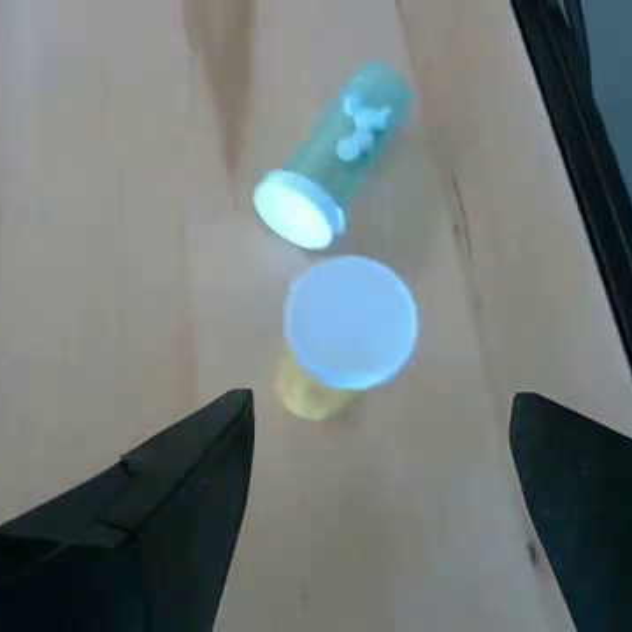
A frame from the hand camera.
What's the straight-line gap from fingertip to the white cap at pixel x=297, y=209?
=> 8.4 centimeters.
